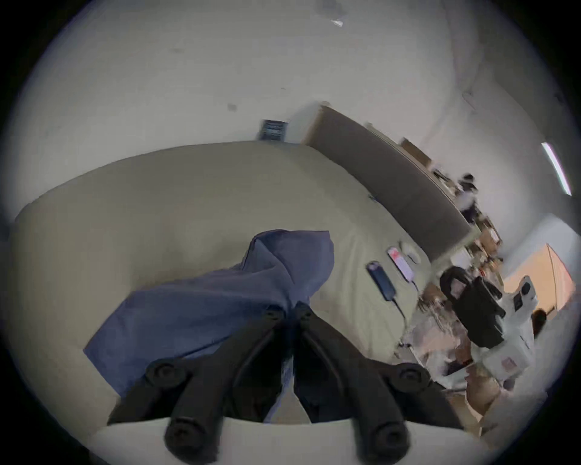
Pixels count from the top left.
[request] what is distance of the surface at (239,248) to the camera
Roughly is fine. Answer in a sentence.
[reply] The surface at (239,248) lies at roughly 43 cm from the camera.
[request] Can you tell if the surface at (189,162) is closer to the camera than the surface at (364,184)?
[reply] yes
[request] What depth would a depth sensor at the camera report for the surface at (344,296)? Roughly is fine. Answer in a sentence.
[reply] Relative to the camera, the surface at (344,296) sits at a depth of 45 cm.
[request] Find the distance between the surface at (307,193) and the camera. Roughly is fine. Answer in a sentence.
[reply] The camera is separated from the surface at (307,193) by 70 cm.
